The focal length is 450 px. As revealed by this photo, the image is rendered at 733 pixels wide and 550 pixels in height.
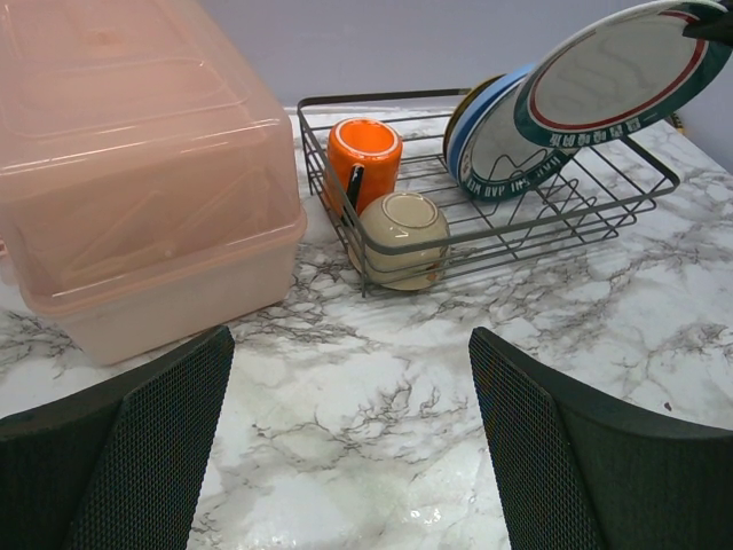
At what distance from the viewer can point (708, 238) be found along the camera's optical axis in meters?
0.645

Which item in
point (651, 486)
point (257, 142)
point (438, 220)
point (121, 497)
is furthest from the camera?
point (438, 220)

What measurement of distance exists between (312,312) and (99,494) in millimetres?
389

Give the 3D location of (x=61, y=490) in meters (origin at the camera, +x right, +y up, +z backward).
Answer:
(-0.048, -0.033, -0.069)

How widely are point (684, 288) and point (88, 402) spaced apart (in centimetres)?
66.8

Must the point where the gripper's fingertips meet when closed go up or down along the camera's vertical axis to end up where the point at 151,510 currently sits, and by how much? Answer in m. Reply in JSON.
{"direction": "down", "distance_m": 0.031}

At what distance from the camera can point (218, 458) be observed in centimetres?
36.1

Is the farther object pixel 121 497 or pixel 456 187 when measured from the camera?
pixel 456 187

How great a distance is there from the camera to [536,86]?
39.8 cm

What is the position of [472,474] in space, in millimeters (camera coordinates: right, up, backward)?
(88, -166, -381)

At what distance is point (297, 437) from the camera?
0.382m

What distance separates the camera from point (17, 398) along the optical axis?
0.369 meters

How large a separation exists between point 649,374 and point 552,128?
0.917ft

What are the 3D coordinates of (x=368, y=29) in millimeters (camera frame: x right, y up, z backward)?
(-2, 373, -661)

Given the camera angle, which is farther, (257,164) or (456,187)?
(456,187)

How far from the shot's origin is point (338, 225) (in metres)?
0.548

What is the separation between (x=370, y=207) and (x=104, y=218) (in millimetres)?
249

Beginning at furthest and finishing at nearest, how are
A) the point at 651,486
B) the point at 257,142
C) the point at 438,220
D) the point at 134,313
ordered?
1. the point at 438,220
2. the point at 134,313
3. the point at 257,142
4. the point at 651,486

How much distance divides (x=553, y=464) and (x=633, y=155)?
0.846 meters

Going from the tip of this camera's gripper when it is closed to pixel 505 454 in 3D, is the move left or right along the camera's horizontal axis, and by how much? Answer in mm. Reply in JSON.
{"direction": "right", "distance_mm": 41}

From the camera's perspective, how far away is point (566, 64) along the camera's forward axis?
40.4cm

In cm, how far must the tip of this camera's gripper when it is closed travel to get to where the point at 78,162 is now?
22.2

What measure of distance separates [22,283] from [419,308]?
0.346m

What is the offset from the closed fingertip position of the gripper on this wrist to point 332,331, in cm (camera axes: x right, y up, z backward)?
(-3.1, -3.3, -30.5)

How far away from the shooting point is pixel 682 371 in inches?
19.02

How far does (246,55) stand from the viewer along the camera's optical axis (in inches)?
25.23
